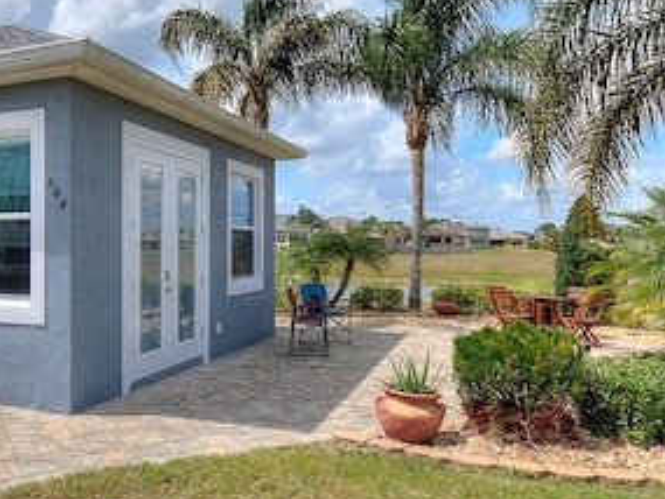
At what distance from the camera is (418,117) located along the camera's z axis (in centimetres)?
1582

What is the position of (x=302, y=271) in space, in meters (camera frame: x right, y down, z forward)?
(-0.83, 0.50, 14.60)

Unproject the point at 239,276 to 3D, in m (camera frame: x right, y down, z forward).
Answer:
(-1.59, 0.44, 10.13)

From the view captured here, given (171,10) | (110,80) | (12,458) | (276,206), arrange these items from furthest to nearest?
(171,10) > (276,206) > (110,80) > (12,458)

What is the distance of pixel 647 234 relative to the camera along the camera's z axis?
21.0 feet

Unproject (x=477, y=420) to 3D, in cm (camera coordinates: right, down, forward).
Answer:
(116, 150, 597)

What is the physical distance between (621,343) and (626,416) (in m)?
6.92

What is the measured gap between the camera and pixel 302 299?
10.9m

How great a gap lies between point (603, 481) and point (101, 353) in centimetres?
438

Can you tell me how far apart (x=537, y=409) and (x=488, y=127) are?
1100cm

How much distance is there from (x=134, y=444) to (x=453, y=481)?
2.46 metres

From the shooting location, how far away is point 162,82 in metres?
6.30

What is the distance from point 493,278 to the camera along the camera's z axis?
2459 centimetres

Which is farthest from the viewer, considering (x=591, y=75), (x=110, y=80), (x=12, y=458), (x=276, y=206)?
(x=276, y=206)

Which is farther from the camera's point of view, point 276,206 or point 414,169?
point 414,169

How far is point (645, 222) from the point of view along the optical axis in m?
6.56

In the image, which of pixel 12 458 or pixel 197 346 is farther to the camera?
pixel 197 346

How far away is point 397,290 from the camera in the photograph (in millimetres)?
17069

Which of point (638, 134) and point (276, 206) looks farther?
point (276, 206)

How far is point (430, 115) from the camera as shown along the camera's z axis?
1596 centimetres

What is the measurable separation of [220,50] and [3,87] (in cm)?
1029

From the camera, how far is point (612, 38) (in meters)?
9.53

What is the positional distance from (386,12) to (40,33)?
380 inches
